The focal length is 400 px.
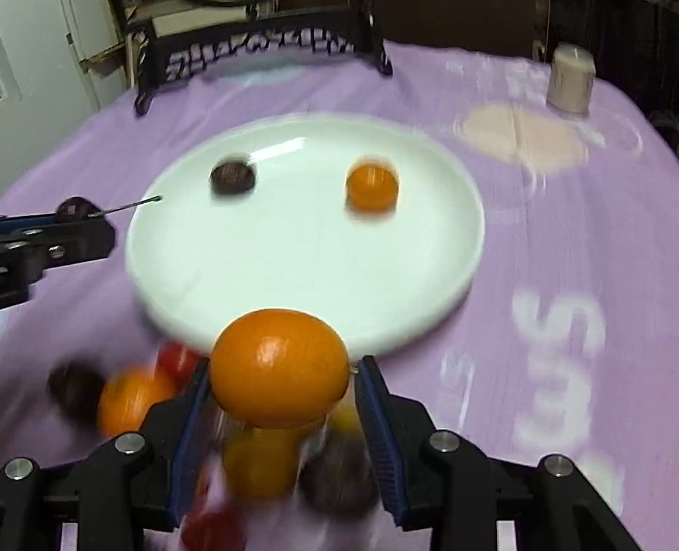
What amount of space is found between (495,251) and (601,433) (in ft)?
0.504

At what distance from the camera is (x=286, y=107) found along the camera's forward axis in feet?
1.499

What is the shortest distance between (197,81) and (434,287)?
50.3 centimetres

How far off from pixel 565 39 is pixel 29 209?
1274 millimetres

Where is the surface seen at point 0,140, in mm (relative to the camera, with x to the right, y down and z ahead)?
(-1101, -451, 889)

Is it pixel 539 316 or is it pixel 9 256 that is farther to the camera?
pixel 539 316

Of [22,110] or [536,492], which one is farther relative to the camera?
[22,110]

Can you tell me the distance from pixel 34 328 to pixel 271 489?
220 mm

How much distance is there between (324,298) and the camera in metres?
0.250

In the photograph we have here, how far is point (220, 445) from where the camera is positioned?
0.181m

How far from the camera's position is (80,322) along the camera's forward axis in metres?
0.240

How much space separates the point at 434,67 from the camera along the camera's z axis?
549 millimetres

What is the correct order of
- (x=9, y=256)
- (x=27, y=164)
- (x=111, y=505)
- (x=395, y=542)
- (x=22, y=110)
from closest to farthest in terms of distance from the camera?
1. (x=111, y=505)
2. (x=9, y=256)
3. (x=395, y=542)
4. (x=22, y=110)
5. (x=27, y=164)

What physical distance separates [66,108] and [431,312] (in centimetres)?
151.5

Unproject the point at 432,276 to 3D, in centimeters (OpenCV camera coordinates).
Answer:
(6.1, 0.1, 25.3)

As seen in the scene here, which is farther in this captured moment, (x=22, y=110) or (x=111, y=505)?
(x=22, y=110)

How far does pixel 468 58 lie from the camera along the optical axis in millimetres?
586

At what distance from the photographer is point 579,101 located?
1.400 ft

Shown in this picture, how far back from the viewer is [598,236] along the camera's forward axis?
0.284 meters

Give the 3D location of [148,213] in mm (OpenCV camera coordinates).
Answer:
(-146, -48, 277)

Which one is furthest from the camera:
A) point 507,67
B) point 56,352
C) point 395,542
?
point 507,67

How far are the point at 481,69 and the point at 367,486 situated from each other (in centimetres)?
61.6

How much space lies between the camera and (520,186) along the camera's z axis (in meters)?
0.333
